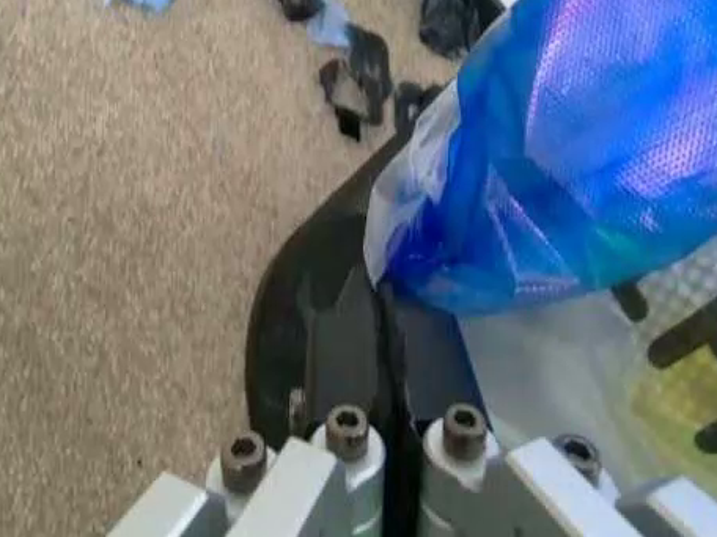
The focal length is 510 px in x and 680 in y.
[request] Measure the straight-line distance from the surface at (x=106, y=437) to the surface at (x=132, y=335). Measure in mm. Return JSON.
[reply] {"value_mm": 45}
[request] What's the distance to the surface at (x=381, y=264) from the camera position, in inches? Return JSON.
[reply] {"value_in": 5.3}
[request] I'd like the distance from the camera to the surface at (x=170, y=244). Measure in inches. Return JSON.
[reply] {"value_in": 12.2}
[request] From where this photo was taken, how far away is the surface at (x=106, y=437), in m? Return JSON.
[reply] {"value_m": 0.264}
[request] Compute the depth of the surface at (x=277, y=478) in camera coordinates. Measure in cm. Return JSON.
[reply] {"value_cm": 7.4}
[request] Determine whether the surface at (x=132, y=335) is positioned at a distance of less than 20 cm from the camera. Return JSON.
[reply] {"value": false}
